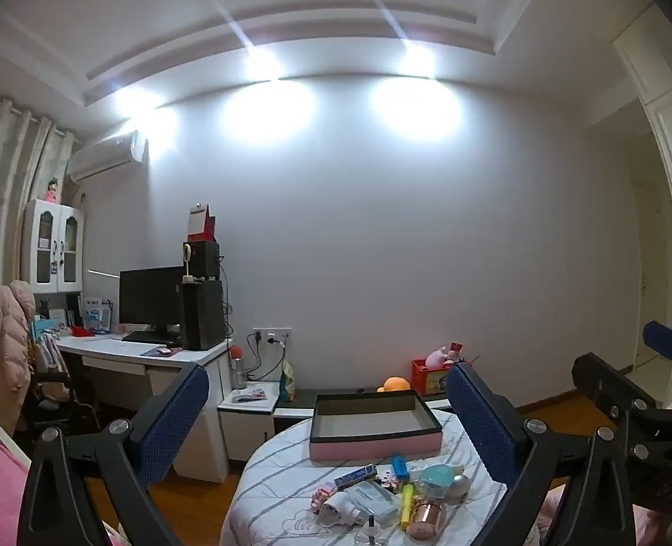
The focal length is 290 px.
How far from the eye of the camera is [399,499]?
0.33m

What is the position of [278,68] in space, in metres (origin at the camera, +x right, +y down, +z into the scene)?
(-0.380, -1.428, 1.606)

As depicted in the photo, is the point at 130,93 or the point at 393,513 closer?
the point at 393,513

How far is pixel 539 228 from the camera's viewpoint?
169.8cm

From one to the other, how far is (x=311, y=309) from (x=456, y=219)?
3.495 ft

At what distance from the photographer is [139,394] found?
1687mm

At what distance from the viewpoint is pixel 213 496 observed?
1.01 m

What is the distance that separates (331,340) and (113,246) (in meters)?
1.75

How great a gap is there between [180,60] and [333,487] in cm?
224.1

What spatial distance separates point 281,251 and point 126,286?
3.498 feet

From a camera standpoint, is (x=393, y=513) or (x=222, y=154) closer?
(x=393, y=513)

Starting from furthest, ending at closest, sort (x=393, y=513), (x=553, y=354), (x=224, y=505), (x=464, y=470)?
(x=553, y=354)
(x=224, y=505)
(x=464, y=470)
(x=393, y=513)

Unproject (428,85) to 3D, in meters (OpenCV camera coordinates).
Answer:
(0.701, -1.395, 1.721)

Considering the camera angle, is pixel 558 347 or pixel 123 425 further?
pixel 558 347

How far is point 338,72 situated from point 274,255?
139.8 centimetres

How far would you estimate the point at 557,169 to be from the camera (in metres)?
1.71

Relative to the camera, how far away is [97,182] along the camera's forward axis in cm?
170.6

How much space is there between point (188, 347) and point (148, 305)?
465mm

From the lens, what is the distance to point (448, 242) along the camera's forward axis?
1.69m

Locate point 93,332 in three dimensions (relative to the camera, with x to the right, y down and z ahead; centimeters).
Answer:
(-182.1, 43.5, 155.3)

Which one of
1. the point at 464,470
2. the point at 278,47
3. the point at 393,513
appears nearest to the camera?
the point at 393,513

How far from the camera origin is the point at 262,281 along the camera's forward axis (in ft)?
5.48

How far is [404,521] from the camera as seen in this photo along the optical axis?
285 mm
